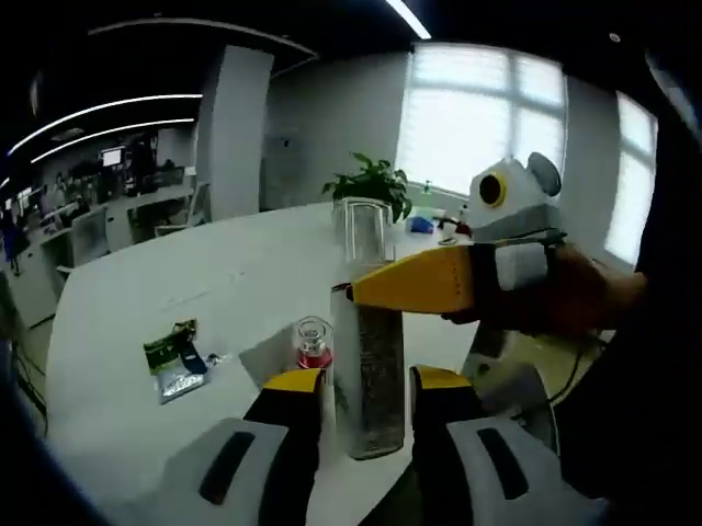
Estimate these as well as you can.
<question>ok so the potted plant at 373,180 and the green sachet at 176,356, which one is further away from the camera in this shot</question>
<answer>The potted plant.</answer>
<question>Checking: how far is the tall bottle at 369,329 from the green sachet at 176,356?</question>
<answer>About 17 inches.</answer>
<question>How far do you reckon the potted plant at 373,180 is from the white table at 165,297?</question>
<answer>About 34 inches.</answer>
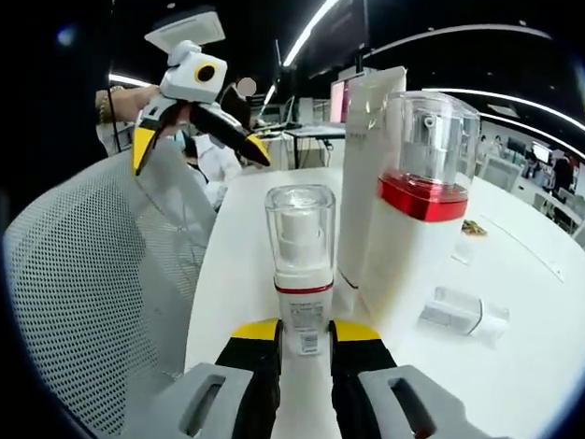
<question>ok so the red-collared pump bottle at 412,219 and pixel 388,139, which one is further away from the camera in this shot</question>
<answer>Pixel 388,139.</answer>
<question>Checking: how far is pixel 346,199 from the red-collared pump bottle at 412,219?</question>
<answer>About 3 inches.</answer>
<question>How far do you reckon pixel 270,345 is from pixel 388,139?</question>
<answer>About 4 inches.</answer>
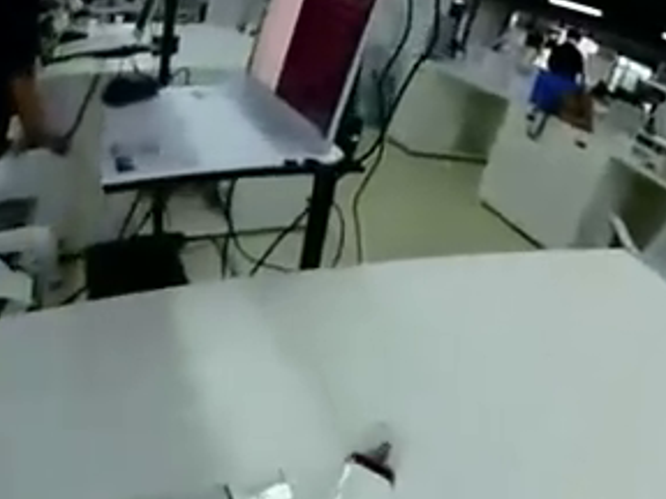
<question>ok so the open laptop at 301,49 and pixel 581,5, which one is further away from the camera in this shot</question>
<answer>Pixel 581,5.</answer>
<question>Checking: how far is pixel 459,199 from the open laptop at 301,49?</question>
<answer>About 97 inches.</answer>
<question>How far do you reckon pixel 206,470 is from pixel 502,174?</question>
<answer>About 106 inches.</answer>
